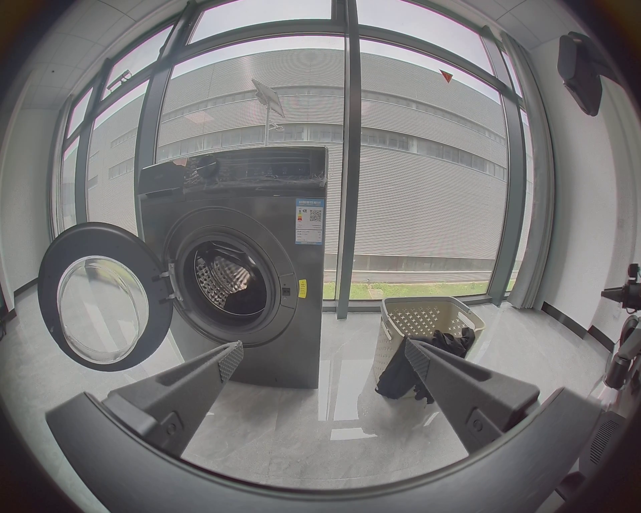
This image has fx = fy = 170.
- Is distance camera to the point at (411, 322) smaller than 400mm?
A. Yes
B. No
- B. No
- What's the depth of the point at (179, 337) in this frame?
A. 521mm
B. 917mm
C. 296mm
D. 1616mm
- A. 521mm
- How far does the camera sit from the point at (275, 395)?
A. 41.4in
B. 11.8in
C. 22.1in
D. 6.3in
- C. 22.1in
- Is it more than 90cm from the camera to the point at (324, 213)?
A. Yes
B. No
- B. No
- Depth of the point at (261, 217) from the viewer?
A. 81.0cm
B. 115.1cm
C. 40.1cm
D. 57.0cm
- C. 40.1cm
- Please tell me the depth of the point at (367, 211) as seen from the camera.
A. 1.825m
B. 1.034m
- B. 1.034m
